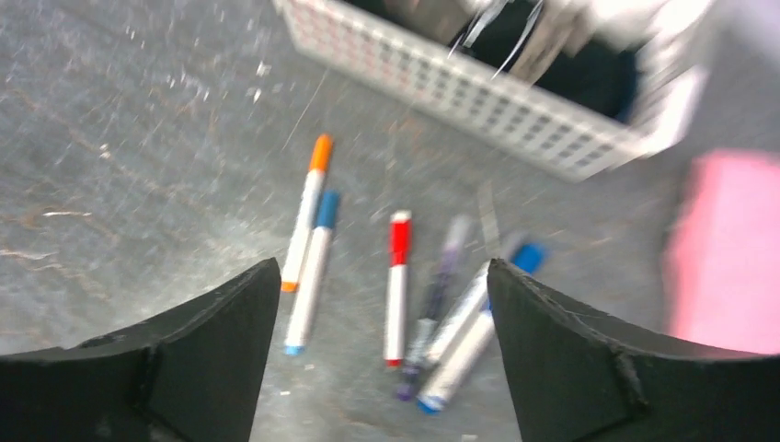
- What is the depth gap between the gripper fingertips and the white pen located at column 402, row 216, along the approach direction only?
[A] 11.1 cm [B] 15.7 cm
- A
- How much left-right adjustment before the fingers are lined up with the blue cap located at column 328, row 204?
[A] right: 4.4 cm [B] left: 4.4 cm
- B
- How far is the white perforated basket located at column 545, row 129 from where the fingertips are?
[A] 34.6 cm [B] 18.1 cm
- B
- Must the end effector translate rightward to align with the white pen located at column 402, row 216?
[A] No [B] Yes
- B
- how far till the fingertips are even with the blue cap located at column 328, row 204
[A] 12.2 cm [B] 7.5 cm [C] 4.6 cm [D] 20.0 cm
- A
